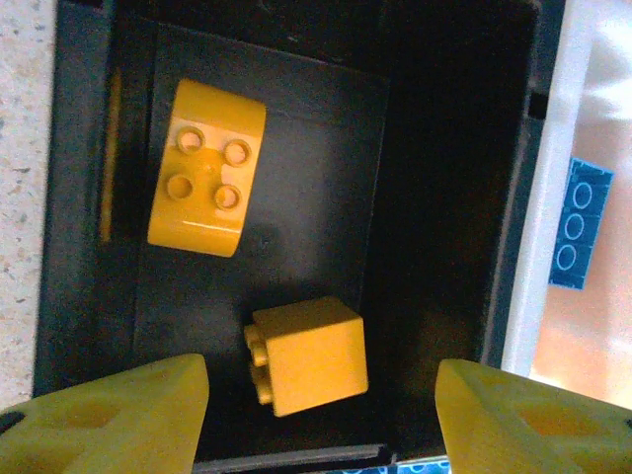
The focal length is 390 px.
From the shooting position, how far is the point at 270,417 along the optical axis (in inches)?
5.85

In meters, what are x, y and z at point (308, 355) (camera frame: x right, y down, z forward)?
(-0.003, 0.044, 0.142)

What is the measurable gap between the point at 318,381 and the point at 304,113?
10.8cm

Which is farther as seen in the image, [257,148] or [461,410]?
[257,148]

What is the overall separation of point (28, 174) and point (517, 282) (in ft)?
0.55

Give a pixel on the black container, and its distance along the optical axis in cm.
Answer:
(79, 295), 8.5 cm

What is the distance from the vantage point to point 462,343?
119mm

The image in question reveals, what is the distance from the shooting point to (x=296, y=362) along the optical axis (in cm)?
14.1

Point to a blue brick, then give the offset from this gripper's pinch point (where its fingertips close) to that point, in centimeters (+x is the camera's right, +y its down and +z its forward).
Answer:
(583, 221), offset (13.4, -4.2, 10.0)

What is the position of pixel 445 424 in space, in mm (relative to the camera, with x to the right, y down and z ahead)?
(30, 43, 87)

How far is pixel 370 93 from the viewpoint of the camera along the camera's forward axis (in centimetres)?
16.8

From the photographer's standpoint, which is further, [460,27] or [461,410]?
[460,27]

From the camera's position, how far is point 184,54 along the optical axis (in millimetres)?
143

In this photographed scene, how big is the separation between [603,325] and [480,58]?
15.0 cm

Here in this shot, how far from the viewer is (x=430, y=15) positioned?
118 mm

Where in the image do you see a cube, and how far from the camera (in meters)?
(312, 355), 0.143 meters

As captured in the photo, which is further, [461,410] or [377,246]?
[377,246]

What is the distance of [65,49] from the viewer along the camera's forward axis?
0.08 meters

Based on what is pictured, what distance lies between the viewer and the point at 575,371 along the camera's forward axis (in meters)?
0.20

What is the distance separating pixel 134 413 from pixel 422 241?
108 millimetres
